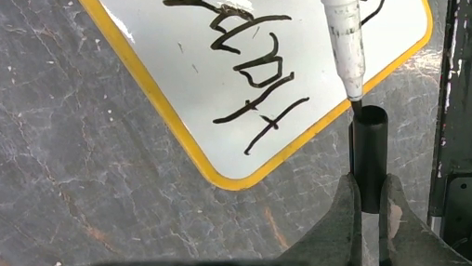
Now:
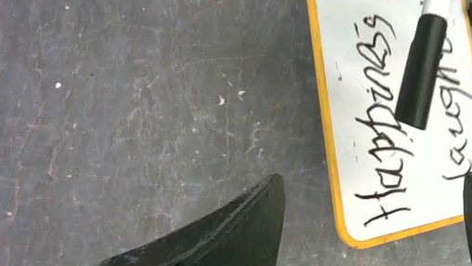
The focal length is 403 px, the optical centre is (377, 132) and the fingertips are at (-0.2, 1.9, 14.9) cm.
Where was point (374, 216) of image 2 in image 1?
[257, 134]
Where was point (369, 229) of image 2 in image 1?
[255, 155]
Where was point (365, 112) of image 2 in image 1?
out of view
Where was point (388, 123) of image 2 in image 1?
out of view
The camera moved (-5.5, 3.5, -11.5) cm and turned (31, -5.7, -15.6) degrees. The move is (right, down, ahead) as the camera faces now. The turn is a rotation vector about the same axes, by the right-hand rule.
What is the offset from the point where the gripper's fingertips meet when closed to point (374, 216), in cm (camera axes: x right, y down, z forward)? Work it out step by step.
In image 1: (257, 134)
Lens distortion: small
Corrected for the turn = (257, 134) rotated by (-31, 5.7, 15.6) degrees = (258, 336)
Shift in y = 336 - 216 = 120 px
Pixels from centre = 336 - 132 = 204 px
Depth = (focal length * move down - pixels from centre * move ahead) / shift = (403 * 3.5 - 204 * (-11.5)) / 120 = (1410.5 - (-2346)) / 120 = 3756.5 / 120 = 31.3 cm
Right of the camera = (x - centre x) * depth / focal length = (374 - 377) * 31.3 / 403 = -0.2 cm
Down from the camera = (y - centre y) * depth / focal length = (216 - 132) * 31.3 / 403 = 6.5 cm
From the fingertips = (right, down, depth) - fingertips = (-0.2, 6.5, 31.3) - (-0.2, 1.9, 14.9) = (0.0, 4.6, 16.4) cm
If I closed now, would that point be between the fingertips? no
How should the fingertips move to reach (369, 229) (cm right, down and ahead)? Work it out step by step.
In image 1: (255, 155)
Lens distortion: small
Corrected for the turn = (255, 155) rotated by (-31, 5.7, 15.6) degrees = (246, 362)
Shift in y = 362 - 229 = 133 px
Pixels from centre = 362 - 132 = 230 px
Depth = (focal length * move down - pixels from centre * move ahead) / shift = (403 * 3.5 - 230 * (-11.5)) / 133 = (1410.5 - (-2645)) / 133 = 4055.5 / 133 = 30.5 cm
Right of the camera = (x - centre x) * depth / focal length = (369 - 377) * 30.5 / 403 = -0.6 cm
Down from the camera = (y - centre y) * depth / focal length = (229 - 132) * 30.5 / 403 = 7.3 cm
From the fingertips = (right, down, depth) - fingertips = (-0.6, 7.3, 30.5) - (-0.2, 1.9, 14.9) = (-0.4, 5.4, 15.6) cm
If I closed now, would that point be between the fingertips? no
